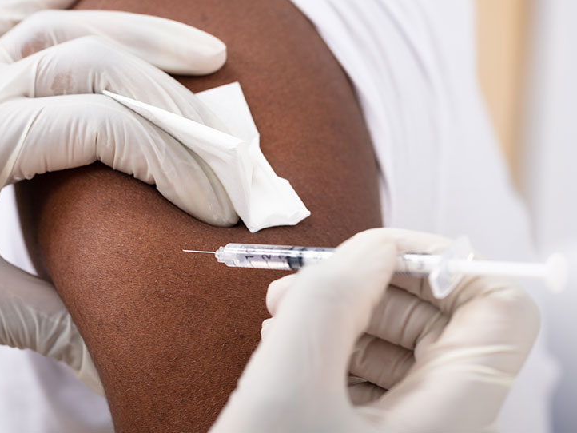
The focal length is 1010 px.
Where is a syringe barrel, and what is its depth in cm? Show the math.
Location: (307, 258)
Edge pixels: (215, 254), (438, 263)
Size in the image = sqrt((438 - 215)^2 + (263 - 254)^2) = 223 px
Real size: about 7.6 cm
Depth = focal length * real size / size in the image = 1010 * 7.6 / 223 = 34.4 cm
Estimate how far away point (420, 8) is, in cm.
51.0
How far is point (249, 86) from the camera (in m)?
0.439
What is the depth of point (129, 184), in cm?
40.7
